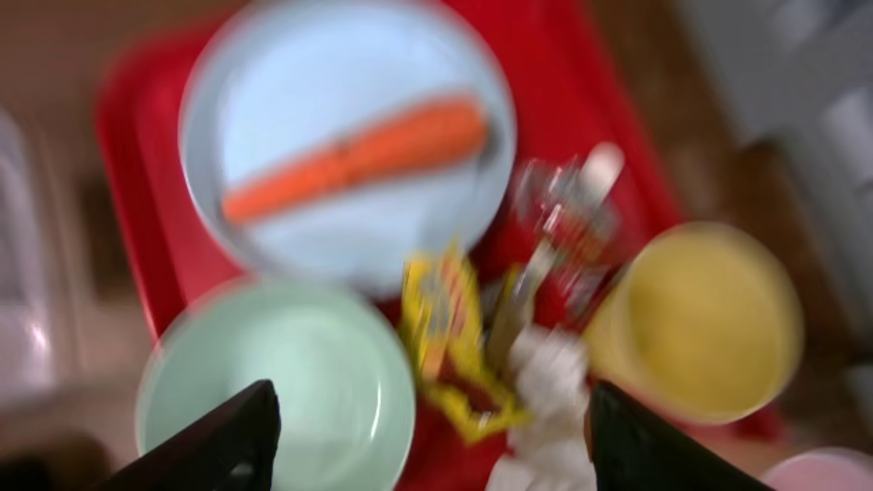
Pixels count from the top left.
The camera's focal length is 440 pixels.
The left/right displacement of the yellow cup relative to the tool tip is 130 mm right.
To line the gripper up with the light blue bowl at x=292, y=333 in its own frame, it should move 76 mm left and 71 mm down.
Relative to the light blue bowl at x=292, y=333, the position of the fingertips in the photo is lower.
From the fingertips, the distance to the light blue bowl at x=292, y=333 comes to 157 mm.
